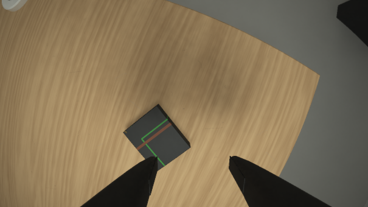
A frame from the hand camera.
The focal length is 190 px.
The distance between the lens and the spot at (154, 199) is 31 centimeters.
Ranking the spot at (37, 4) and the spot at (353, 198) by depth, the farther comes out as the spot at (353, 198).
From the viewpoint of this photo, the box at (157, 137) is 27 centimeters away.
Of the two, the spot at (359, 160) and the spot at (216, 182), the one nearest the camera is the spot at (216, 182).
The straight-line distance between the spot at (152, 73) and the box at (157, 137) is 9 centimeters.
